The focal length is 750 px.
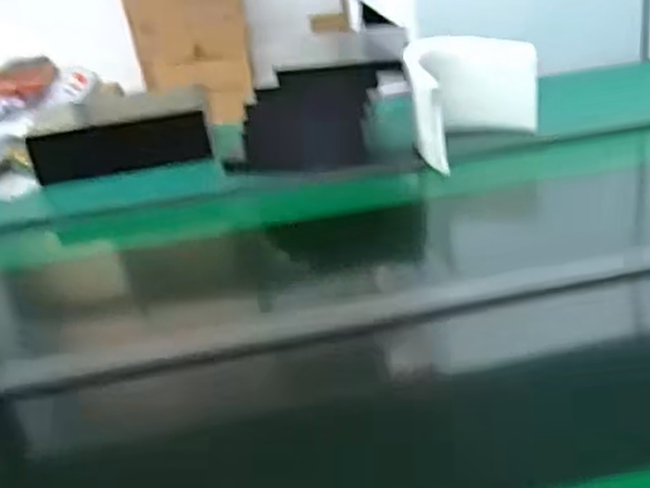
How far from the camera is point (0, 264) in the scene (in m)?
1.216

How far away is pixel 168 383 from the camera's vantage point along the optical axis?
1.120 m

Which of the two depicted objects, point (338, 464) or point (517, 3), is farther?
point (517, 3)

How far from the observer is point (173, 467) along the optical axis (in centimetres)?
112.0

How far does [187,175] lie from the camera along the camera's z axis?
4.061 ft

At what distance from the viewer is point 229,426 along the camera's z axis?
1142 mm

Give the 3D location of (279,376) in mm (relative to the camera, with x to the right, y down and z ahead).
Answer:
(-68, 201, 1159)

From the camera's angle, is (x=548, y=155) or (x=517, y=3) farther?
(x=517, y=3)

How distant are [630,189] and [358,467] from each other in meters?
0.835

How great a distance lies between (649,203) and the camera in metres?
1.533

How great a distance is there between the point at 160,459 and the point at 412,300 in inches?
17.13

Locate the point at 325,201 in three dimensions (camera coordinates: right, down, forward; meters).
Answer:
(0.002, -0.068, 1.197)

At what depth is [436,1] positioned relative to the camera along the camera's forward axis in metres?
1.415

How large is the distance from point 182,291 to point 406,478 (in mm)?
474

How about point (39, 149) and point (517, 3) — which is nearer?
point (39, 149)

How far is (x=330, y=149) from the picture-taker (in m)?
1.169

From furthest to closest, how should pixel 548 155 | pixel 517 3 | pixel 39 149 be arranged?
1. pixel 517 3
2. pixel 39 149
3. pixel 548 155

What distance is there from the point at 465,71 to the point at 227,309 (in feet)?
1.761

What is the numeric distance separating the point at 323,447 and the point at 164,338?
30.1 centimetres

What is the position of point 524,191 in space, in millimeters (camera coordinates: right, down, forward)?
(309, -83, 1136)

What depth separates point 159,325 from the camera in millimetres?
1286

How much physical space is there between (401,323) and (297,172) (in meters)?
0.287

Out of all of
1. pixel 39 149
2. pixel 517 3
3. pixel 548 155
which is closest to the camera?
pixel 548 155
